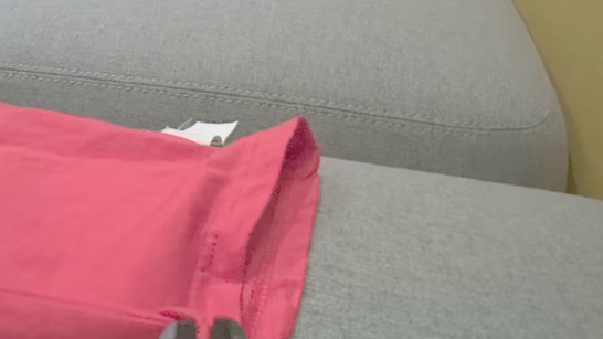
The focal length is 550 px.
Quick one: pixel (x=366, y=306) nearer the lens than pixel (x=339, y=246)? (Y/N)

Y

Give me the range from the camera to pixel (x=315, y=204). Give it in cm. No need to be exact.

22 centimeters

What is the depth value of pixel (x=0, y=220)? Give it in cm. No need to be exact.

18 centimeters

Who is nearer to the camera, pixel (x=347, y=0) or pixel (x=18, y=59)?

pixel (x=18, y=59)

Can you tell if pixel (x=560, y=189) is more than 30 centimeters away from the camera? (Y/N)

Y

